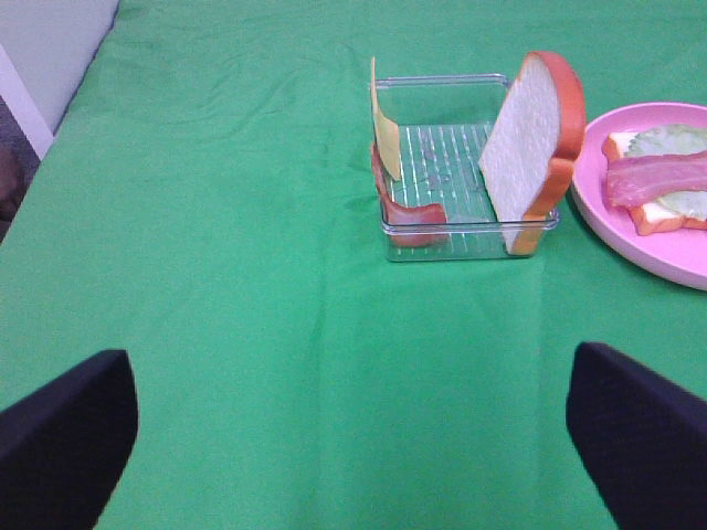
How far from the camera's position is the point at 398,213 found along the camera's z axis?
44.0 cm

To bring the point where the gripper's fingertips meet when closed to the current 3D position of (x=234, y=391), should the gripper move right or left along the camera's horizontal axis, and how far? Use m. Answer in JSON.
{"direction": "left", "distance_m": 0.081}

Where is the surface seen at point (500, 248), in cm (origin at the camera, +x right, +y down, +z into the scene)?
(12.2, 0.7, 44.3)

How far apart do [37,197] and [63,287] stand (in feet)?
0.375

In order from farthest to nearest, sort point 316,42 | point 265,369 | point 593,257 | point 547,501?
1. point 316,42
2. point 593,257
3. point 265,369
4. point 547,501

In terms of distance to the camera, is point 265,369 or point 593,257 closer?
point 265,369

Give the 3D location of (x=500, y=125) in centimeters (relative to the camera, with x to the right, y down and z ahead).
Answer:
(12.6, -9.7, 46.1)

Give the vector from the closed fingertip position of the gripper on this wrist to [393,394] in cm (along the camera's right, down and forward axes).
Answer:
(2.9, 7.4, 25.4)

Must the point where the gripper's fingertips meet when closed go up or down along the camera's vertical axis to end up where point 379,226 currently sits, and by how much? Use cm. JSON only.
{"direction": "up", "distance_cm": 4.4}

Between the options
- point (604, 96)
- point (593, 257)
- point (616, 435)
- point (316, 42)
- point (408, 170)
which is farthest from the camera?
point (316, 42)

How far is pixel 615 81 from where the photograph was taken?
1.963 feet

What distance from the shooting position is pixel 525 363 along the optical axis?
0.388 m

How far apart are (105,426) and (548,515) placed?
0.994 feet

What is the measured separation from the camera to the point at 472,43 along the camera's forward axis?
650 millimetres

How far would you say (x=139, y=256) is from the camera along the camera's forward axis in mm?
454

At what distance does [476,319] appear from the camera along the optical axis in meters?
0.411

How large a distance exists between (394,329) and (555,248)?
15.5 centimetres

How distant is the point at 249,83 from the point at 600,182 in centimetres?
37.6

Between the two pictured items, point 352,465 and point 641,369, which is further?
point 352,465

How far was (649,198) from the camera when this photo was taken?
0.448 m

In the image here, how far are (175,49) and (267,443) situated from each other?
0.489 metres

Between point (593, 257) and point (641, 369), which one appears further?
point (593, 257)

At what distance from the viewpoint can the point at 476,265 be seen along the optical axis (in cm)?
44.3

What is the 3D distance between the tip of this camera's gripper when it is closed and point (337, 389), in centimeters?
26.7

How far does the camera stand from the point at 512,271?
438 millimetres

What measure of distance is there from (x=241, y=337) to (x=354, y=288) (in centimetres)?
9.4

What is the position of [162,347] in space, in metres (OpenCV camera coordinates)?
(-0.138, 0.078, 0.401)
